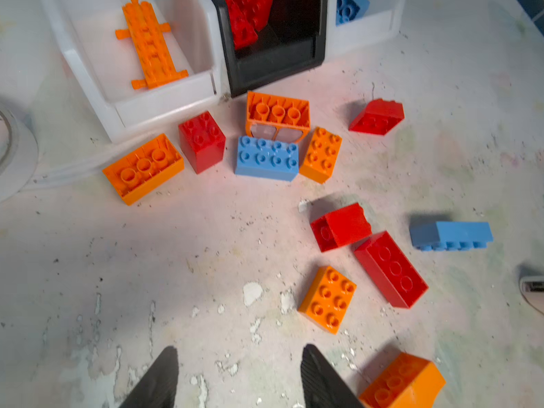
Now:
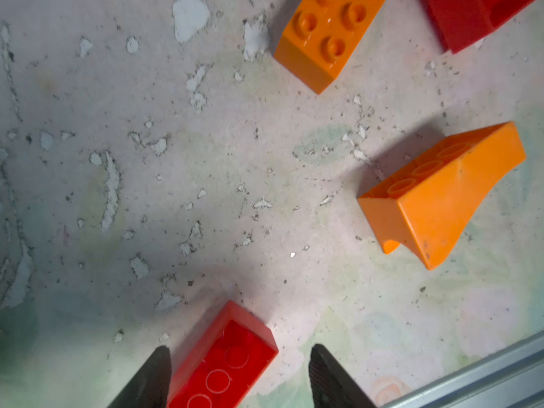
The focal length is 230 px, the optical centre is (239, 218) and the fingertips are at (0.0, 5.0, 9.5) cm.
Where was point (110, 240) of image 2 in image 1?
out of view
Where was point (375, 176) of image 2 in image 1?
[365, 381]
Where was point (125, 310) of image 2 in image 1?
out of view
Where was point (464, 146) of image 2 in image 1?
[412, 369]
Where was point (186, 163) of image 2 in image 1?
[249, 379]
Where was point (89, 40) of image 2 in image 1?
[197, 307]
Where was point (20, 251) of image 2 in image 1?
out of view
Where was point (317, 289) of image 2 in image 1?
out of view
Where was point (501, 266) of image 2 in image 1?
out of view
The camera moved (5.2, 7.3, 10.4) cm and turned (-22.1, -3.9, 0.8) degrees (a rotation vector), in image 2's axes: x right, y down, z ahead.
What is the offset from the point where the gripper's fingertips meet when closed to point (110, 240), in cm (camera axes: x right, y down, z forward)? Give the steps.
Match in image 1: out of view, so can't triangulate
Depth by eye ≈ 12.4 cm
Right of the camera = (x - centre x) * depth / focal length = (110 - 239) * 12.4 / 230 = -7.0 cm
Down from the camera = (y - centre y) * depth / focal length = (240 - 218) * 12.4 / 230 = 1.2 cm
Offset = (right, down, depth) - fingertips = (-7.0, 1.2, 12.4) - (0.0, 5.0, 9.5) = (-7.0, -3.8, 2.9) cm
Between the fingers? no
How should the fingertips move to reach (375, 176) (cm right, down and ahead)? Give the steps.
Match in image 1: (365, 381)
Lens distortion: small, but non-square pixels can throw off triangulation
Depth by eye ≈ 13.5 cm
Right of the camera ≈ 8.0 cm
Down from the camera ≈ -2.3 cm
Offset = (right, down, depth) - fingertips = (8.0, -2.3, 13.5) - (0.0, 5.0, 9.5) = (8.0, -7.3, 4.0) cm
Between the fingers? no
